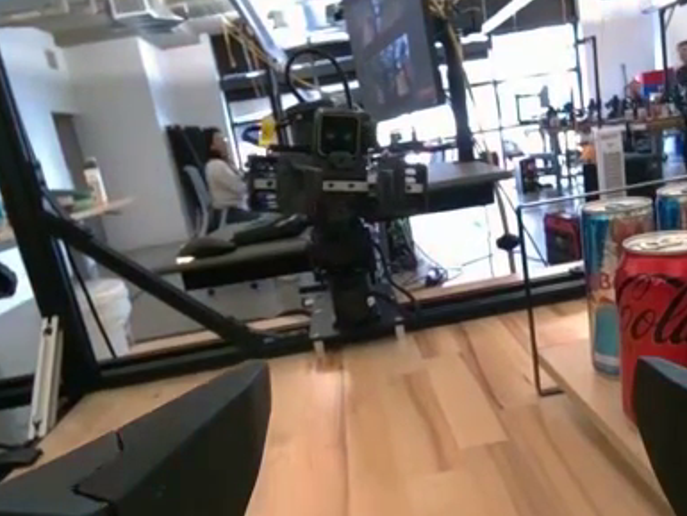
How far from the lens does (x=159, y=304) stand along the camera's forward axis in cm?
94.0

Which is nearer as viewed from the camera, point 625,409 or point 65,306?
point 625,409

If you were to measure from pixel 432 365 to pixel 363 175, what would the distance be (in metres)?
0.224

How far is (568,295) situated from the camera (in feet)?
2.505

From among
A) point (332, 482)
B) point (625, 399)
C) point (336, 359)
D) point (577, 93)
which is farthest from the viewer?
point (577, 93)

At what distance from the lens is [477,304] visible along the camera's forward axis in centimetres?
77.6

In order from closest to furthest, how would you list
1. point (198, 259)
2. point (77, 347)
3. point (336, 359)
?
point (336, 359)
point (77, 347)
point (198, 259)

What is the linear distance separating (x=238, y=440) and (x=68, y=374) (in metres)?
0.762

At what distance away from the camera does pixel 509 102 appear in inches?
184.81

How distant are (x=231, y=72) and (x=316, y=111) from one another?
4869 mm

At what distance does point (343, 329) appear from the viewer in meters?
0.762

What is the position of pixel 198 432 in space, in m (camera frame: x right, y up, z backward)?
(-0.019, -0.023, -0.077)

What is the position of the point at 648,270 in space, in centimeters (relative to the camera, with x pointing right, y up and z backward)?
(17.7, -0.7, -31.7)

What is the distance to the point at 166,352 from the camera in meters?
0.823

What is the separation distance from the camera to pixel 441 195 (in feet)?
3.858

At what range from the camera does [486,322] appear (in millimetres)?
741

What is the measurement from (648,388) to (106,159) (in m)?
5.375

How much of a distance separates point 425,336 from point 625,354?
1.298 ft

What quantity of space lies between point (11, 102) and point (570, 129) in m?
4.139

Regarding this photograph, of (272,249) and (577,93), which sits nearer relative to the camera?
(272,249)

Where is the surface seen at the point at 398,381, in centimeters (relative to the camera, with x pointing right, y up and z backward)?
(6.1, -13.3, -61.6)

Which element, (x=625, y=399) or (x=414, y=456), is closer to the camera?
(x=625, y=399)

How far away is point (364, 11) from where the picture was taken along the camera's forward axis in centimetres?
144.3
